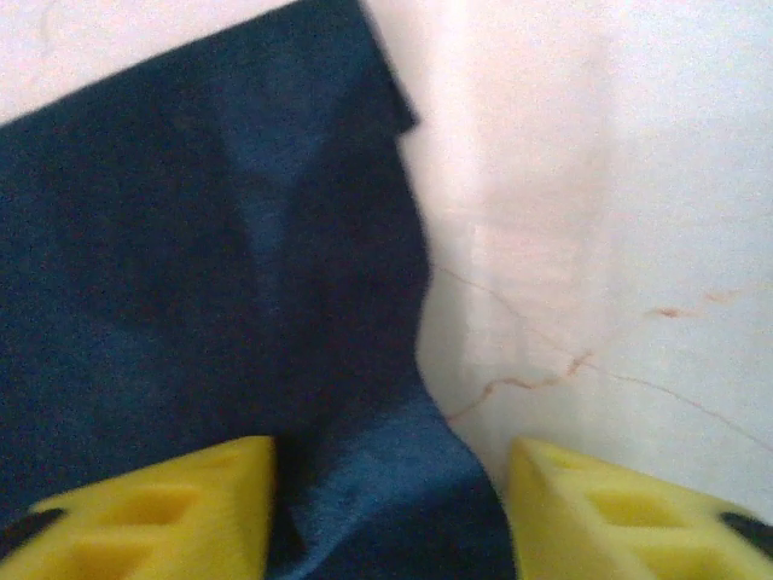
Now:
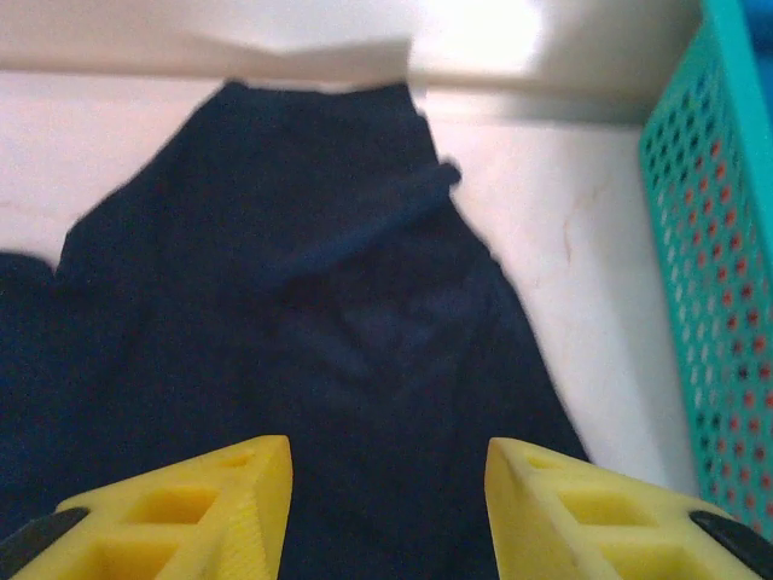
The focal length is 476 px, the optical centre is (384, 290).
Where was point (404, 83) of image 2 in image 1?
out of view
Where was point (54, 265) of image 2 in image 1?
out of view
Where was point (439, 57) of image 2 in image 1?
out of view
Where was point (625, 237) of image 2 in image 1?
out of view
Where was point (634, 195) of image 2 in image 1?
out of view
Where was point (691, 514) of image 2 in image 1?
on the gripper
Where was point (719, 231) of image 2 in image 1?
out of view
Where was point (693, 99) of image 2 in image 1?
out of view
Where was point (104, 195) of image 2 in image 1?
out of view
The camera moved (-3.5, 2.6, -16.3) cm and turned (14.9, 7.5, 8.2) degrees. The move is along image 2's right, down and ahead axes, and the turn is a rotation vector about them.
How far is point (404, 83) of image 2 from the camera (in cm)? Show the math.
Match in image 1: out of view, so can't triangulate
Depth ≈ 28.8 cm
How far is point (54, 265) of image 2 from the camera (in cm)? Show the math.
Match in image 1: out of view, so can't triangulate
Depth ≈ 23.7 cm
